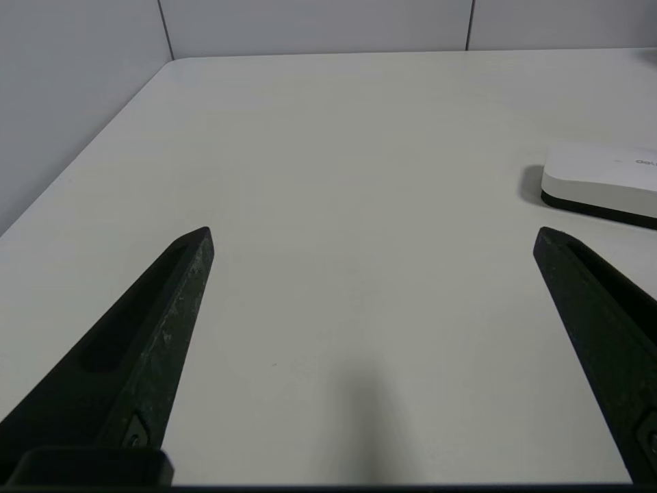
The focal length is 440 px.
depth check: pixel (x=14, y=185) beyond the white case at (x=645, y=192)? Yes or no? Yes.
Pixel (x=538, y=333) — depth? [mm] Approximately 226 mm.
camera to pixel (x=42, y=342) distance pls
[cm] Approximately 23.6 cm.
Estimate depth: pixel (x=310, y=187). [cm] Approximately 34.0 cm.
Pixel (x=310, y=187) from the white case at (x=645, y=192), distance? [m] Approximately 0.222 m.
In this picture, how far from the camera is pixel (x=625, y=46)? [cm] Approximately 56.5 cm.
